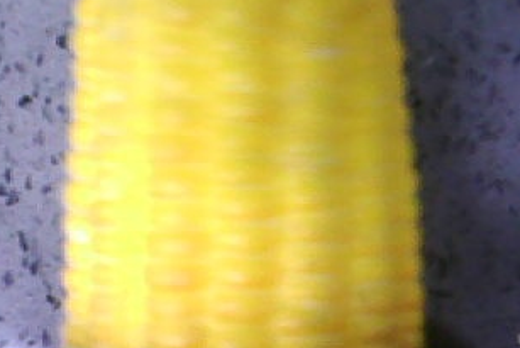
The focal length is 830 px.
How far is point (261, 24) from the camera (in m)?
0.095
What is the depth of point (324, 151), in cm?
9.2
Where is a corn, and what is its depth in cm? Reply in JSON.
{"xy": [244, 301], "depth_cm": 8.8}
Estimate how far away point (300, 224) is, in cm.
9.0
